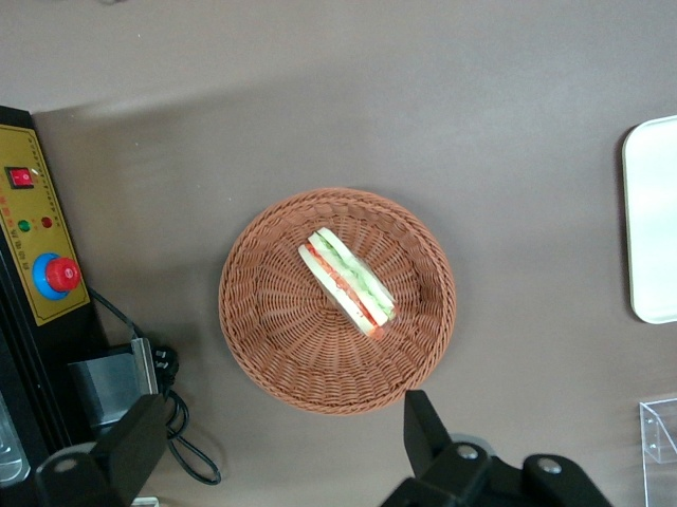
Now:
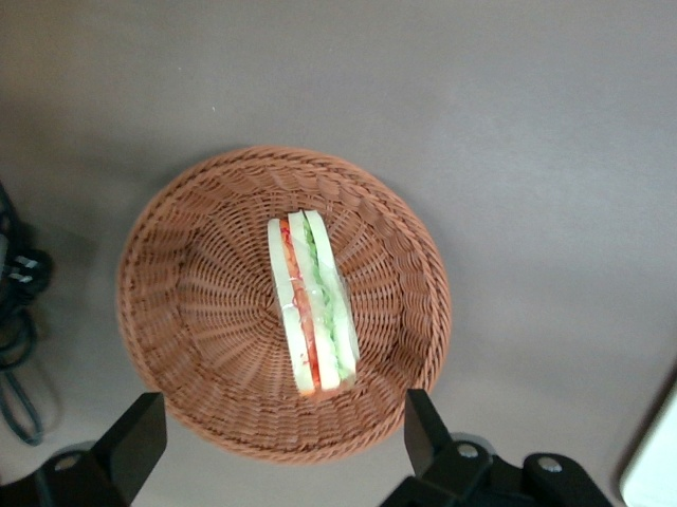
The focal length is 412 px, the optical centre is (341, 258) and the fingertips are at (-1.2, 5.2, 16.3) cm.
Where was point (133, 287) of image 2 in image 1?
[236, 333]
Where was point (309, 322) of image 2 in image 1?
[352, 293]
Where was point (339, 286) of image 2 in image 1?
[360, 264]
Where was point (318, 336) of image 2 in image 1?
[361, 298]
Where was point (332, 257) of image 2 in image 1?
[348, 250]
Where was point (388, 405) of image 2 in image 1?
[434, 328]
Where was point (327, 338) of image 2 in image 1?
[367, 295]
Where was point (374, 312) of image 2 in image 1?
[395, 274]
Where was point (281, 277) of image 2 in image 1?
[323, 276]
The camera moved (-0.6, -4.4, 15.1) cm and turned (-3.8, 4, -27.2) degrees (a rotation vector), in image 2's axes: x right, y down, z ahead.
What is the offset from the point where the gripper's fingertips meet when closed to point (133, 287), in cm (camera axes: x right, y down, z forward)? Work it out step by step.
Match in image 1: (236, 333)
Lens distortion: small
Without the rotation = (236, 333) rotated by (3.8, -4, 27.2) degrees = (190, 244)
Parallax in x = 190 - 133 = 57 px
Pixels from centre = 190 - 341 = -151 px
Depth = (focal length × move right - pixels from centre × move ahead) / parallax = (412 × (-0.6) - (-151) × 15.1) / 57 = (-247.2 - (-2280.1)) / 57 = 2032.9 / 57 = 35.7 cm
Right of the camera = (x - centre x) × depth / focal length = (133 - 341) × 35.7 / 412 = -18.0 cm
Down from the camera = (y - centre y) × depth / focal length = (287 - 258) × 35.7 / 412 = 2.5 cm
From the fingertips = (right, down, depth) - fingertips = (-18.0, 2.5, 35.7) - (-1.2, 5.2, 16.3) = (-16.8, -2.7, 19.4) cm
If I closed now, would that point be between the fingertips? no
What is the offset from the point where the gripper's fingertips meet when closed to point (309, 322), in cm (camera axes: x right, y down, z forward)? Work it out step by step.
Match in image 1: (352, 293)
Lens distortion: small
Without the rotation = (352, 293) rotated by (3.8, -4, 27.2) degrees = (313, 261)
Parallax in y = 261 - 322 = -61 px
Pixels from centre = 261 - 258 = 3 px
Depth = (focal length × move down - pixels from centre × move ahead) / parallax = (412 × (-4.4) - 3 × 15.1) / (-61) = (-1812.8 - 45.3) / (-61) = -1858.1 / (-61) = 30.5 cm
Right of the camera = (x - centre x) × depth / focal length = (309 - 341) × 30.5 / 412 = -2.4 cm
Down from the camera = (y - centre y) × depth / focal length = (322 - 258) × 30.5 / 412 = 4.7 cm
From the fingertips = (right, down, depth) - fingertips = (-2.4, 4.7, 30.5) - (-1.2, 5.2, 16.3) = (-1.2, -0.5, 14.2) cm
If I closed now, would that point be between the fingertips? no
